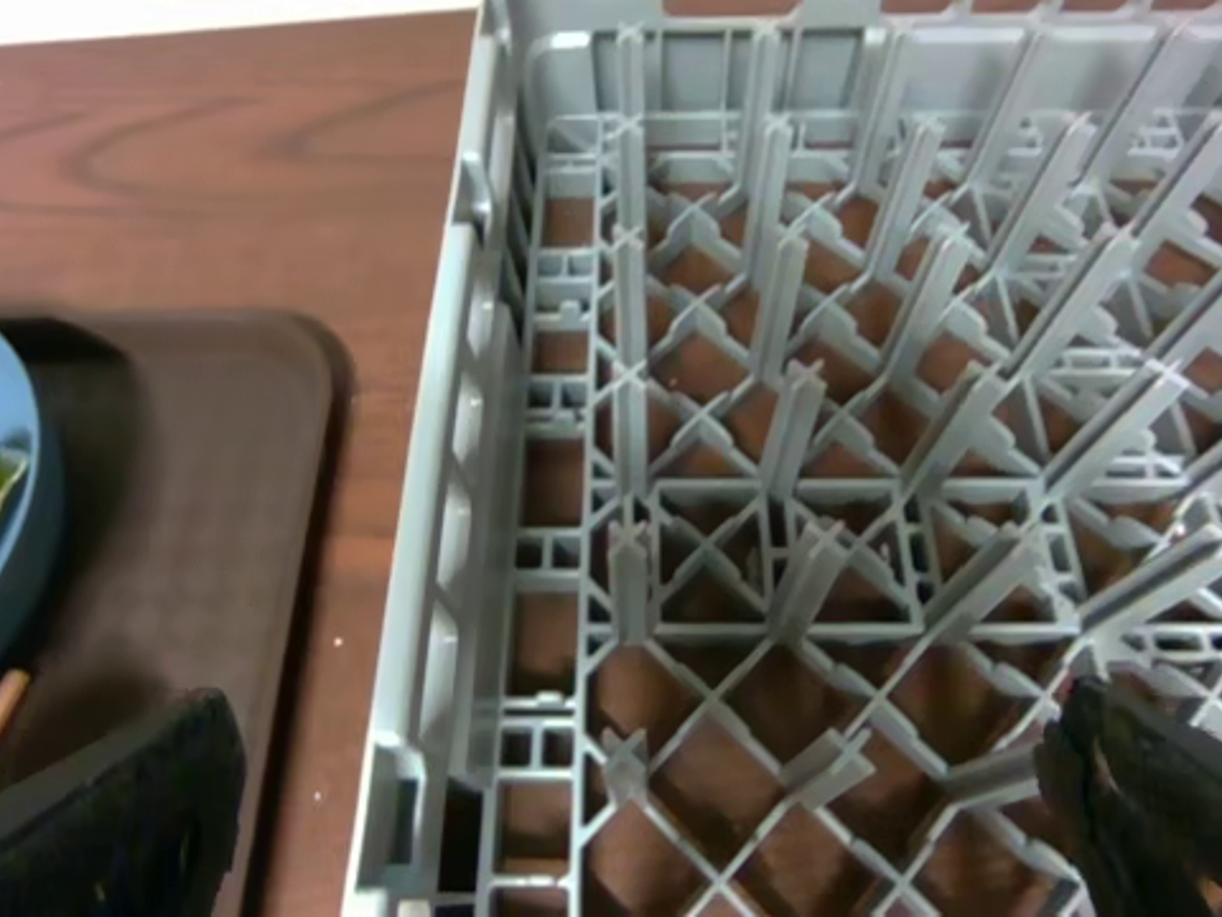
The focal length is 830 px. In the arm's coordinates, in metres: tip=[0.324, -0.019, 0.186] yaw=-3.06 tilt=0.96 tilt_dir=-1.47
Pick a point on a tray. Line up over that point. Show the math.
Tray: pixel (207, 561)
Going straight down, the gripper lands at: (649, 873)
Error right in the picture ≈ -0.167 m
Error up in the picture ≈ 0.104 m
Picture right, in the arm's axes = (cos(yaw), sin(yaw)) = (cos(-3.06), sin(-3.06)) = (-0.997, -0.082)
Picture up, in the arm's axes = (-sin(yaw), cos(yaw)) = (0.082, -0.997)
Move = error right * picture right + error up * picture up = -0.167 * (-0.997, -0.082) + 0.104 * (0.082, -0.997) = (0.175, -0.090) m
Goal = tip + move = (0.324, -0.019) + (0.175, -0.090) = (0.499, -0.109) m
Length of the move = sqrt(0.175^2 + (-0.090)^2) = 0.197 m
Lined up to begin with (within 0.02 m)? 0.197 >= 0.02, so no
